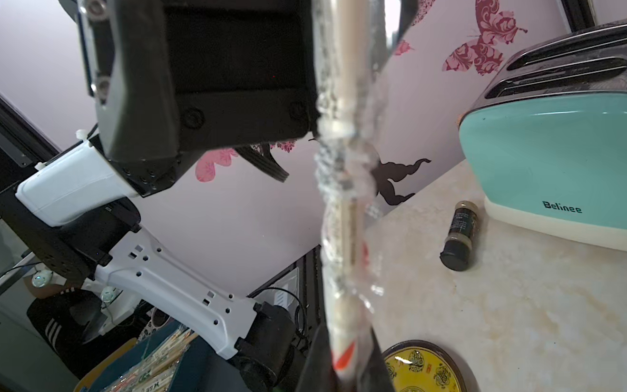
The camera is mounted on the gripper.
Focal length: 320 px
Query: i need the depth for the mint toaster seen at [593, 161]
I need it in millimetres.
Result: 295 millimetres
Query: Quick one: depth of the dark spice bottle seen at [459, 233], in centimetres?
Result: 48.6 centimetres
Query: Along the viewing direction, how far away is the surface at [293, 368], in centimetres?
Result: 48.9 centimetres
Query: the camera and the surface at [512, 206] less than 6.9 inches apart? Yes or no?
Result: no
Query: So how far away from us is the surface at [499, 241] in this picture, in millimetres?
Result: 469 millimetres
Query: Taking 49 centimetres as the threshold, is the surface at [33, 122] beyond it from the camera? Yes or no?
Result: yes
